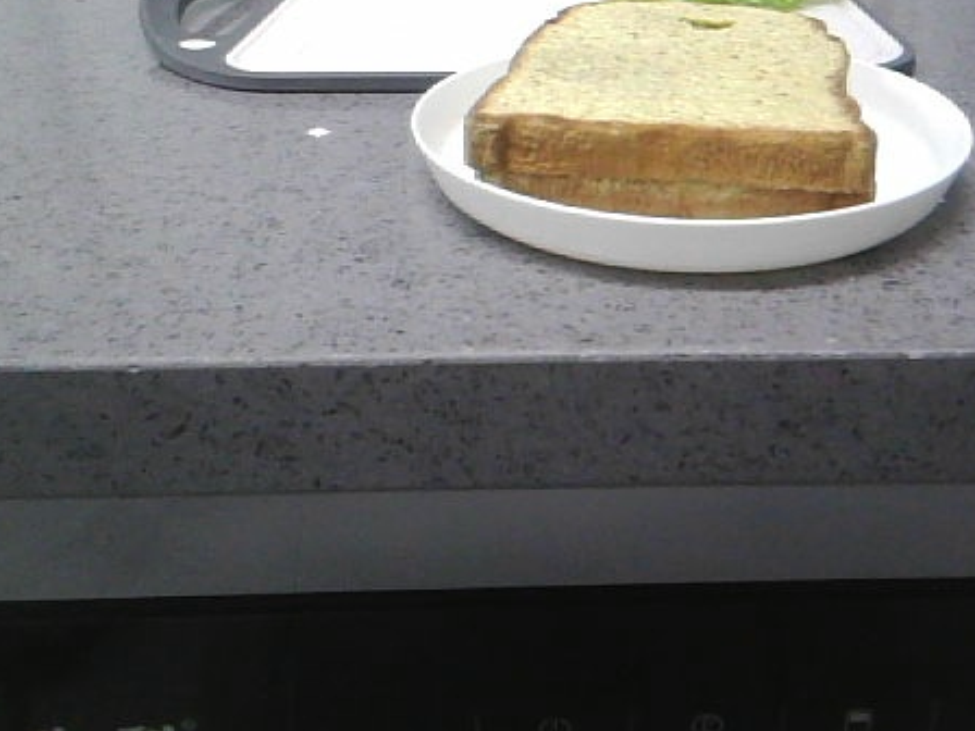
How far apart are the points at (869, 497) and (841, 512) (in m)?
0.009
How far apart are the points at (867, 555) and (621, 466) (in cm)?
9.1
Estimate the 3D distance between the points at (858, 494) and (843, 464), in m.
0.04
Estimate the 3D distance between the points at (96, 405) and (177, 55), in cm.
26.0
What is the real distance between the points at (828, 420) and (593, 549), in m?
0.08
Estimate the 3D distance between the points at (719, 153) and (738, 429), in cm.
7.6
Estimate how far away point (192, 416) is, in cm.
26.5
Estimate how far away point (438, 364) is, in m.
0.26
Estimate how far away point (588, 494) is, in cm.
30.3
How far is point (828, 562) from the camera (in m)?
0.32
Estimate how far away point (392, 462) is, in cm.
27.2
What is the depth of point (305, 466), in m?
0.27
